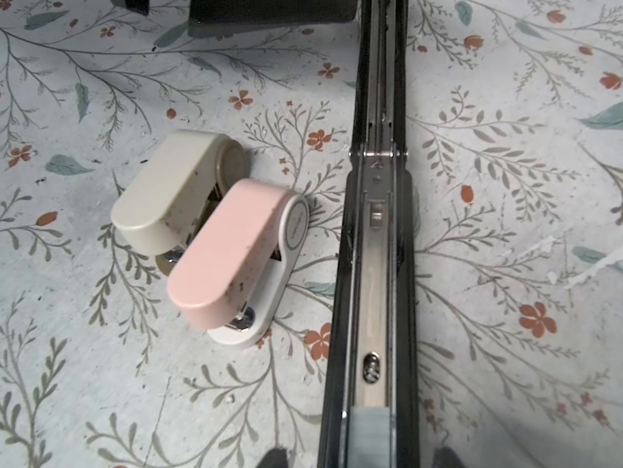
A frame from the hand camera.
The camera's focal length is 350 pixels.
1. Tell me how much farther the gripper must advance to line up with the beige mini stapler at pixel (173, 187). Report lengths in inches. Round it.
about 3 inches
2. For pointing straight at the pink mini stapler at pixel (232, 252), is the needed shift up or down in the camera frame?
up
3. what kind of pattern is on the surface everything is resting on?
it has a floral print with leafy sprigs and small reddish-orange flowers.
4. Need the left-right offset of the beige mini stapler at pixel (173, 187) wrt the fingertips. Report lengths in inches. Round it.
left 3 inches
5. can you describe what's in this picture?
two mini staplers, one beige and one pink, sit next to a long black and metal stapler opened up on a flowery tablecloth.
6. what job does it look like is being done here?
possibly loading or handling a stapler
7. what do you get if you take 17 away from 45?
45 minus 17 is 28.
